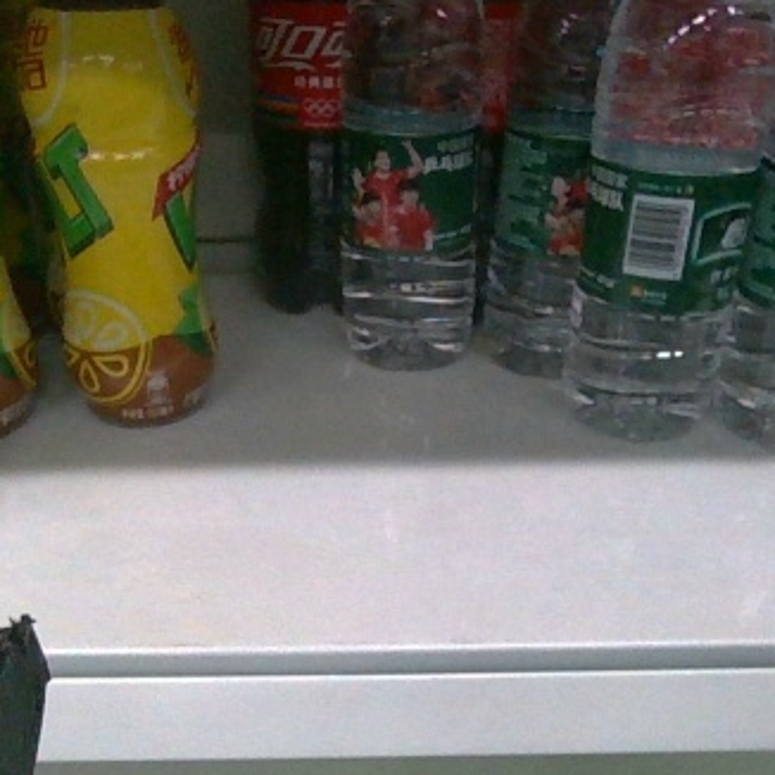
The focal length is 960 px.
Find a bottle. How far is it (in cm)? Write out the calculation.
Location: (690, 60)
Endpoints: (596, 128), (759, 160)
Span in the image = √((759 − 596)² + (160 − 128)²) = 166 px
Physical span ≈ 6.1 cm
Distance = focal length × physical span ÷ span in the image = 960 × 6.1 ÷ 166 = 35.3 cm
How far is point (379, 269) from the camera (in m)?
0.44
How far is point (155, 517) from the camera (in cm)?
36.3
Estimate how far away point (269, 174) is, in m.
0.49
